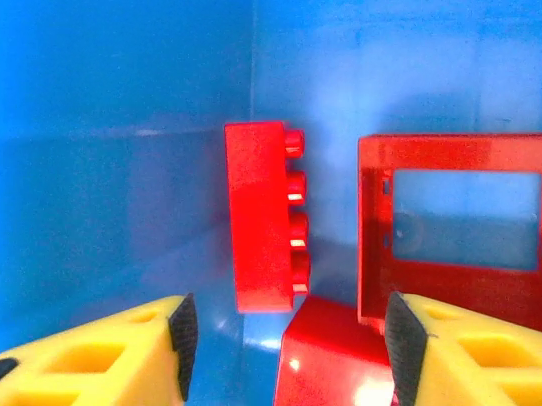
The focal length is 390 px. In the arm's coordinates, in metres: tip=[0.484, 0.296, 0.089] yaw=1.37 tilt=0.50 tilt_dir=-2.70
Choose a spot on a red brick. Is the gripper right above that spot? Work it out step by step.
Red brick: pixel (329, 361)
Where the gripper would land: (340, 247)
Gap right in the picture ≈ 0.003 m
Gap up in the picture ≈ -0.029 m
Picture right, in the arm's axes = (cos(yaw), sin(yaw)) = (cos(1.37), sin(1.37)) = (0.199, 0.980)
Picture up, in the arm's axes = (-sin(yaw), cos(yaw)) = (-0.980, 0.199)
Move = gap right × picture right + gap up × picture up = 0.003 × (0.199, 0.980) + (-0.029) × (-0.980, 0.199) = (0.029, -0.003) m
Goal = tip + move = (0.484, 0.296) + (0.029, -0.003) = (0.513, 0.293) m
Length of the move = √(0.029² + (-0.003)²) = 0.029 m
Lined up (within 0.02 m)? 0.029 ≥ 0.02, so no
